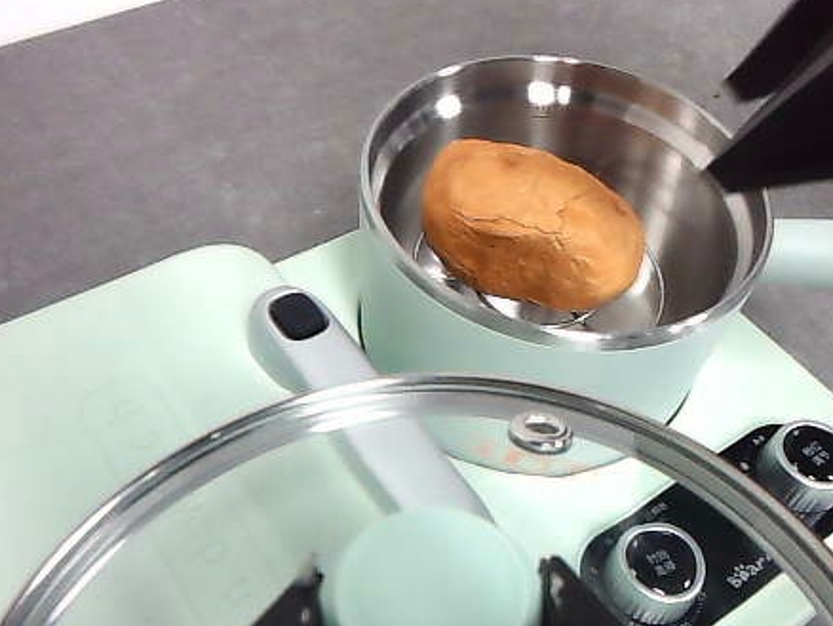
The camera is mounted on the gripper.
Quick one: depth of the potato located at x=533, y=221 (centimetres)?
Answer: 32.8
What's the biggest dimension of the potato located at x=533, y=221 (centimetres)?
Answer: 9.3
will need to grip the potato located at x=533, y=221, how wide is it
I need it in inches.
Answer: 2.4
